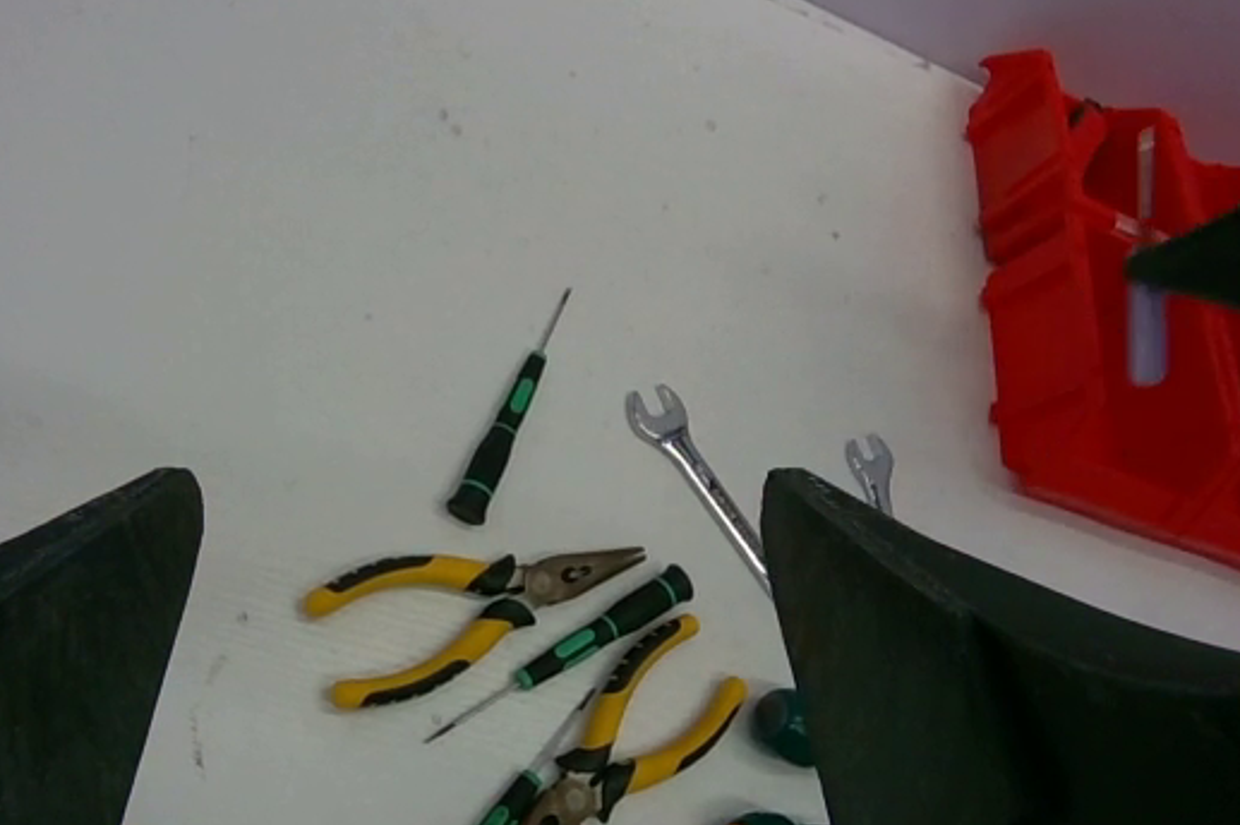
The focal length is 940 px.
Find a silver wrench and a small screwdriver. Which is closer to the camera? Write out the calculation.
Silver wrench: at (665, 430), depth ≈ 49.2 cm
Small screwdriver: at (665, 588), depth ≈ 44.6 cm
Compare the depths: 44.6 < 49.2
Closer: small screwdriver
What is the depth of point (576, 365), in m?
0.491
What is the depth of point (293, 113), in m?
0.484
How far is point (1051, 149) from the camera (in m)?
0.610
